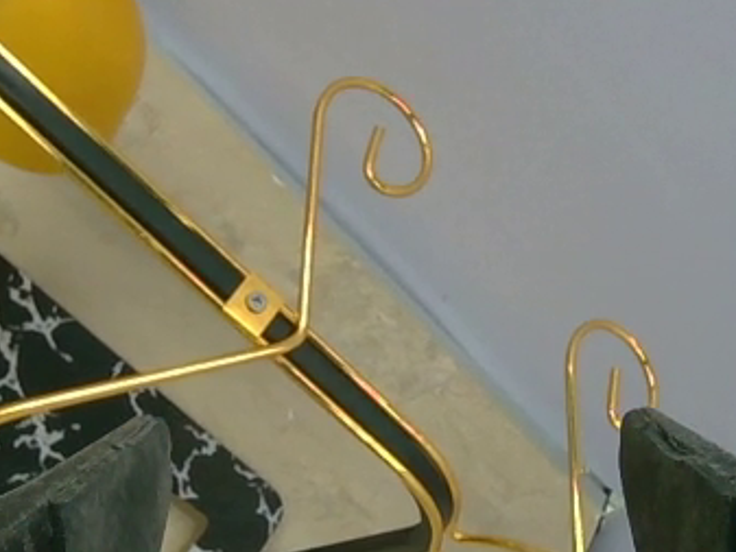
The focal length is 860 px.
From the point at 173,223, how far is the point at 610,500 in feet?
1.99

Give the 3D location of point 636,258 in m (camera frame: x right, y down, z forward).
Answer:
(0.190, -0.012, 0.602)

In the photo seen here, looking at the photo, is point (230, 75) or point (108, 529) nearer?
point (108, 529)

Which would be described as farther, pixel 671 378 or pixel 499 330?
pixel 499 330

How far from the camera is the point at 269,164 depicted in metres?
0.68

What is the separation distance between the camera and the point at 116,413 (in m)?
0.52

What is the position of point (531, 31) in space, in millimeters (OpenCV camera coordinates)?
(100, -149, 531)

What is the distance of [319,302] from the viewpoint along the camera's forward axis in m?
0.66

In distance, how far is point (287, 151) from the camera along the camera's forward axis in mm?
684

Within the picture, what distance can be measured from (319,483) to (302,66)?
0.984 feet

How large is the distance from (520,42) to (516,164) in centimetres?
9.0

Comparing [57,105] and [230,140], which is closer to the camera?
[57,105]

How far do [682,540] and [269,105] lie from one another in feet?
1.96

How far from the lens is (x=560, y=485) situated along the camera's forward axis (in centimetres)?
73.2

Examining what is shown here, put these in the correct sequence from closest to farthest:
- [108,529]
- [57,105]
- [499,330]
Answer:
[108,529], [57,105], [499,330]

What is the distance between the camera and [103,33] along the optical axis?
0.39 m

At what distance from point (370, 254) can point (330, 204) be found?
0.05m

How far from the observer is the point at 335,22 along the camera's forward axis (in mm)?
596

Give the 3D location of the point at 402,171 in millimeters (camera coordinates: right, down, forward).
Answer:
(27, -78, 651)

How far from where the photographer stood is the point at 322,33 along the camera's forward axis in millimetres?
607

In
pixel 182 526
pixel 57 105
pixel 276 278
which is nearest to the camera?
pixel 57 105

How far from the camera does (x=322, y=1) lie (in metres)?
0.59

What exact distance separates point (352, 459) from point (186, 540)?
0.485 ft
